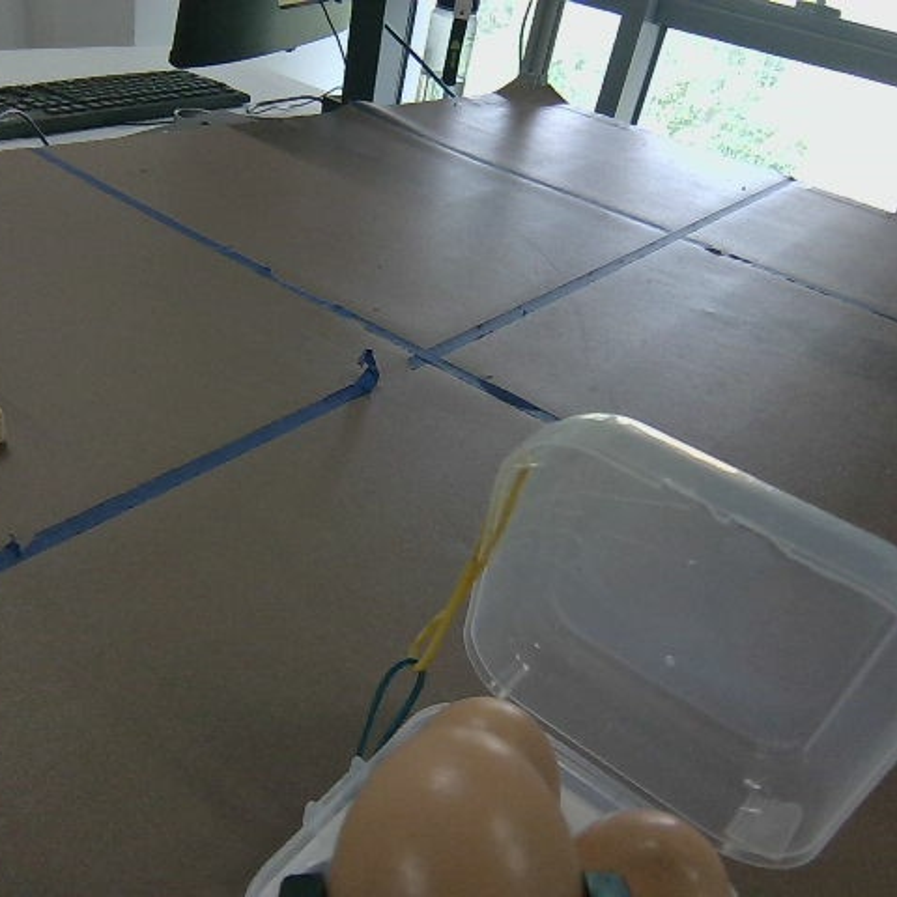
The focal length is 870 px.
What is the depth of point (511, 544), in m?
0.225
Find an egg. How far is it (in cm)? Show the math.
Location: (455, 817)
Opposite edges: (348, 811), (559, 811)
Span in the image = 559 − 348 = 211 px
True span ≈ 3.8 cm
Distance = focal length × true span / span in the image = 870 × 3.8 / 211 = 15.7 cm
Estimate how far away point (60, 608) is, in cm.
30.8
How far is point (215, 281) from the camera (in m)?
0.553
